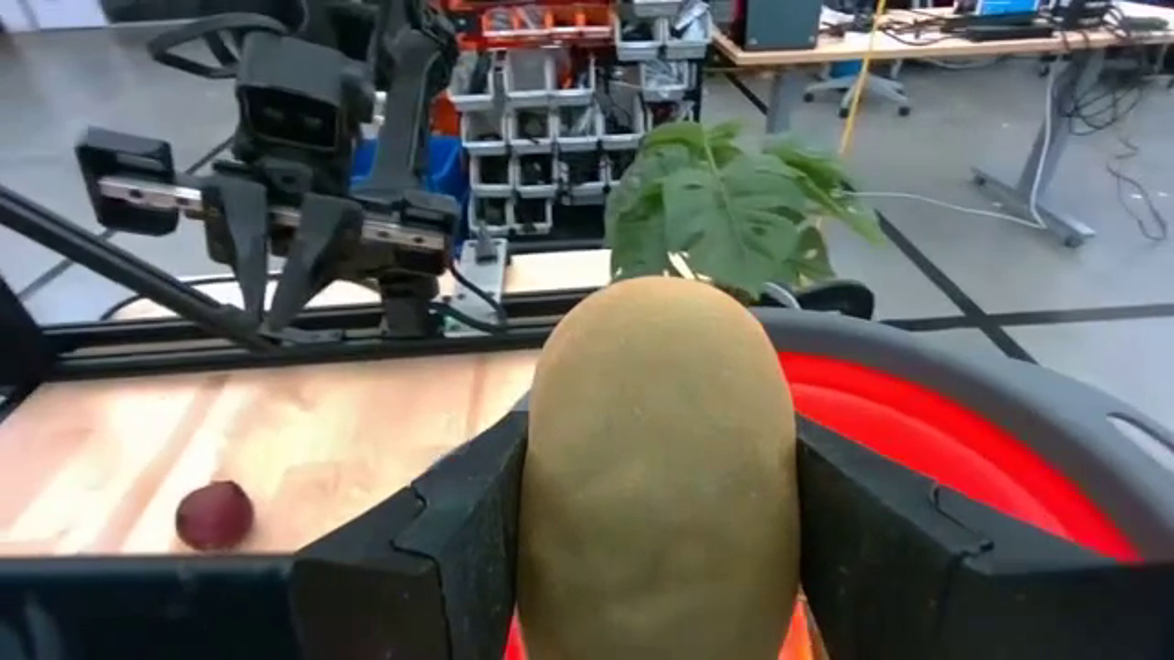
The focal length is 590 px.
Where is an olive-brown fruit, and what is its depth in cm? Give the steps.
Location: (657, 549)
Edge pixels: (525, 468), (795, 468)
Size in the image = 795 - 525 = 270 px
Actual size ~ 4.1 cm
Depth = focal length * actual size / size in the image = 590 * 4.1 / 270 = 9.0 cm
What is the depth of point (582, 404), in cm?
8.9
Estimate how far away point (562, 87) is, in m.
2.008
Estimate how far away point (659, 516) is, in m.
0.083
